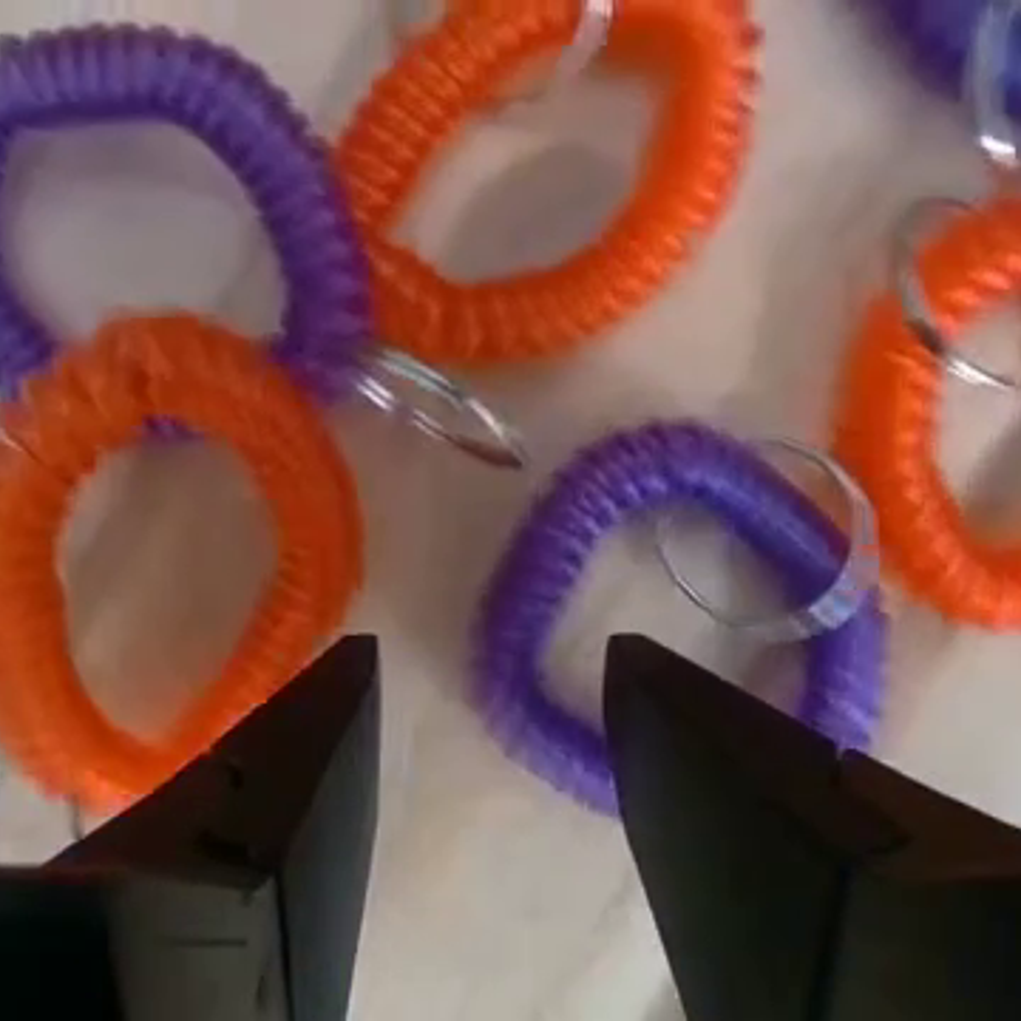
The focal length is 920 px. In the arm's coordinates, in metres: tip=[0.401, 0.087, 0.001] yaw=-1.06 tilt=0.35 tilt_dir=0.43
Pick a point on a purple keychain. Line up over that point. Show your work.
Purple keychain: pixel (673, 614)
Going straight down, the gripper lands at: (505, 664)
Gap right in the picture ≈ 0.023 m
Gap up in the picture ≈ 0.006 m
Picture right, in the arm's axes = (cos(yaw), sin(yaw)) = (cos(-1.06), sin(-1.06)) = (0.489, -0.872)
Picture up, in the arm's axes = (-sin(yaw), cos(yaw)) = (0.872, 0.489)
Move = gap right · picture right + gap up · picture up = 0.023 · (0.489, -0.872) + 0.006 · (0.872, 0.489) = (0.016, -0.017) m
Goal = tip + move = (0.401, 0.087) + (0.016, -0.017) = (0.417, 0.070) m
Length of the move = √(0.016² + (-0.017)²) = 0.023 m
Lined up before the move (within 0.02 m)? 0.023 ≥ 0.02, so no
